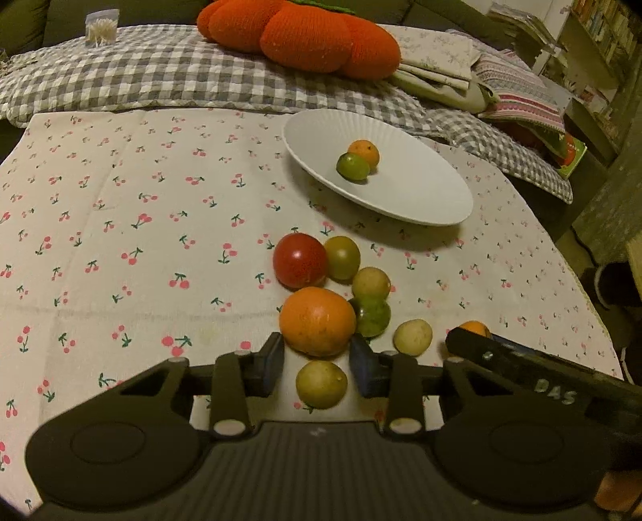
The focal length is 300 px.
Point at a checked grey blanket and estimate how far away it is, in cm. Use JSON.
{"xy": [160, 80], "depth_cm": 29.2}
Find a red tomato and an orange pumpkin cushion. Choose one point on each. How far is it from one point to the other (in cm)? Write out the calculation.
Red tomato: at (299, 261), depth ≈ 18.4 cm
Orange pumpkin cushion: at (304, 31), depth ≈ 30.4 cm
Offset across the image ≈ 31.2 cm
Depth offset = 30.4 − 18.4 = 12.0 cm
Distance = √(offset across the image² + depth offset²) = √(31.2² + 12.0²) = 33.4 cm
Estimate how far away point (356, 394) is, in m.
0.164
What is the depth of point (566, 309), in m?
0.285
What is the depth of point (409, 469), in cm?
4.6
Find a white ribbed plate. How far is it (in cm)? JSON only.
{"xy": [421, 192], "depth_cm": 31.5}
